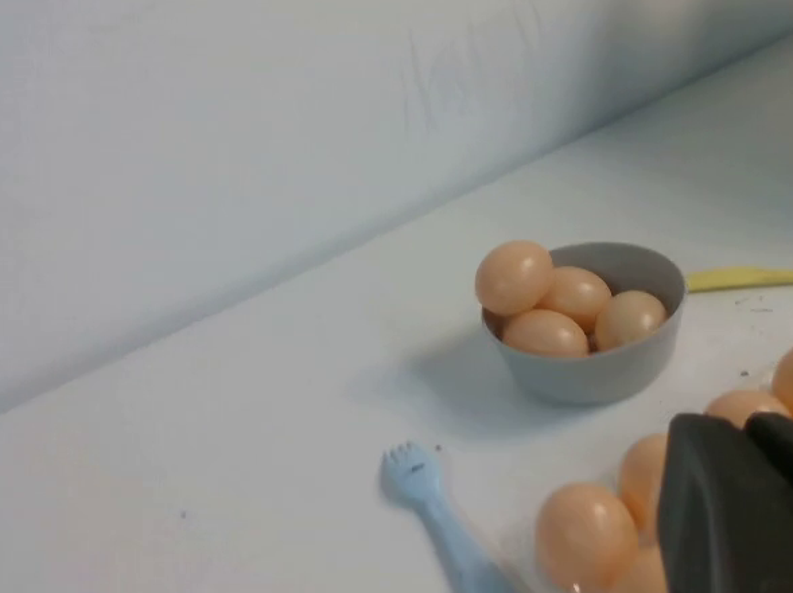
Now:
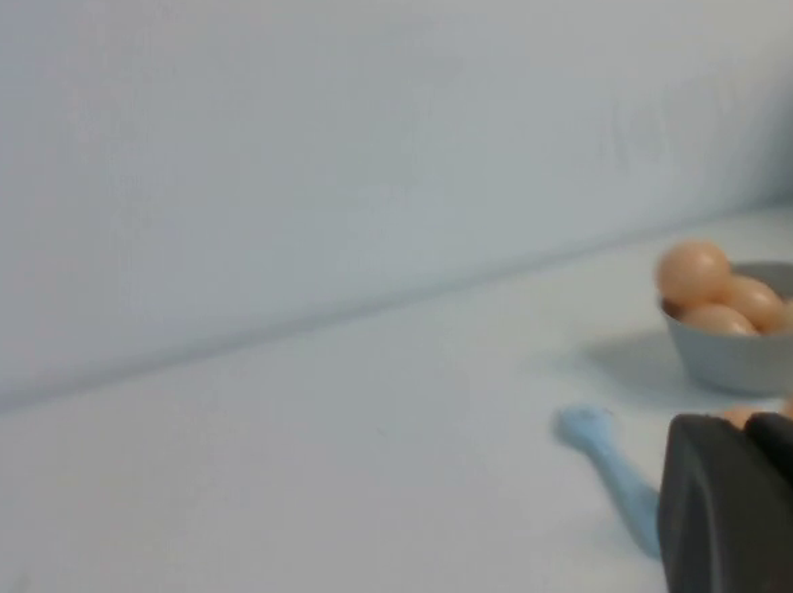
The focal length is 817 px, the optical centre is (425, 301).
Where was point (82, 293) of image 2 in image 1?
out of view
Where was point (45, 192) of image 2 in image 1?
out of view
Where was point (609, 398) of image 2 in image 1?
[439, 430]
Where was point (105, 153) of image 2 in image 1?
out of view
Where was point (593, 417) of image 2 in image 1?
[423, 465]
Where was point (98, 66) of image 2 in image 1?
out of view
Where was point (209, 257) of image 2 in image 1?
out of view
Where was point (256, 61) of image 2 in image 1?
out of view
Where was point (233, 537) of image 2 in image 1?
out of view
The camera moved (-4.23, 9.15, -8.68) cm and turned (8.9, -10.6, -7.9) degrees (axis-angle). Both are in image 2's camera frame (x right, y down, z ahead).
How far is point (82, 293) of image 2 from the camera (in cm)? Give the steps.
Match in image 1: out of view, so can't triangulate
Estimated depth ≈ 67.3 cm
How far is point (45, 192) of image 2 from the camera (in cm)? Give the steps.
Match in image 1: out of view, so can't triangulate
Estimated depth ≈ 62.9 cm
